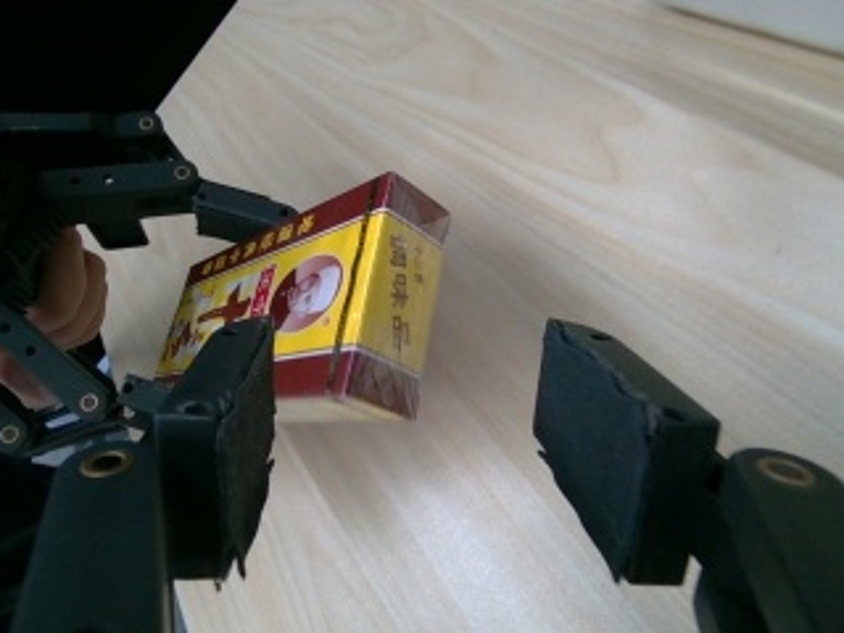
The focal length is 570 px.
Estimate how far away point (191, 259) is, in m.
0.331
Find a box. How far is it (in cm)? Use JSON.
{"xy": [336, 270], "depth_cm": 14.5}
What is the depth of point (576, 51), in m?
0.216
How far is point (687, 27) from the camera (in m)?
0.191
